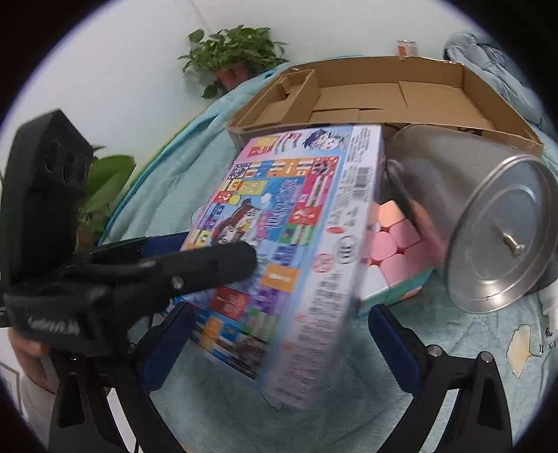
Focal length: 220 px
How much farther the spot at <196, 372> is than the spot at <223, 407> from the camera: 2.7 cm.
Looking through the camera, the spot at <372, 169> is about 10.7 cm away.
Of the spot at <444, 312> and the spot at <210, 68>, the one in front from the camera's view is the spot at <444, 312>.
